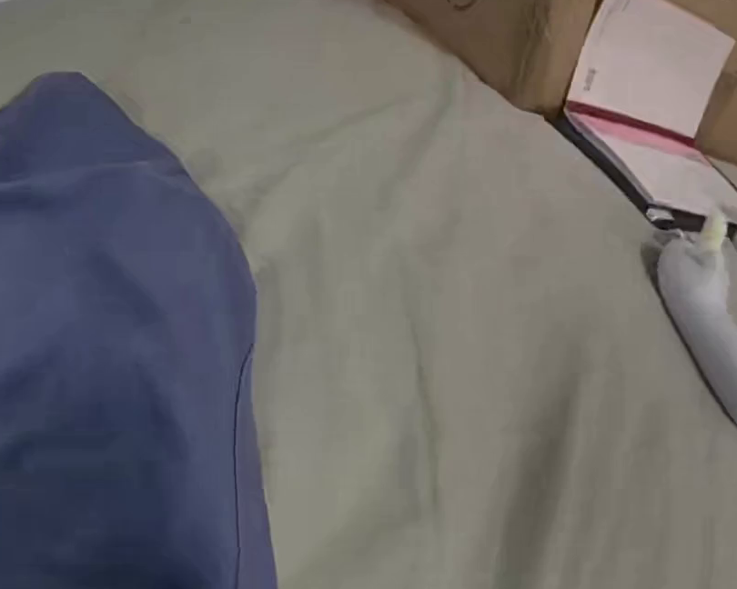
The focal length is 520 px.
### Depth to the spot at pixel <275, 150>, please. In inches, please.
13.7 inches.

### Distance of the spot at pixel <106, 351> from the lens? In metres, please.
0.194 metres.

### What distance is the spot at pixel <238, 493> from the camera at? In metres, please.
0.172 metres.

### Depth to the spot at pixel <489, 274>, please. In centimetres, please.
30.4 centimetres.

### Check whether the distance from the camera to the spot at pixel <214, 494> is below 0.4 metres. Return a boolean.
True

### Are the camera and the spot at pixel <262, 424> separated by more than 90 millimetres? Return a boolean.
True

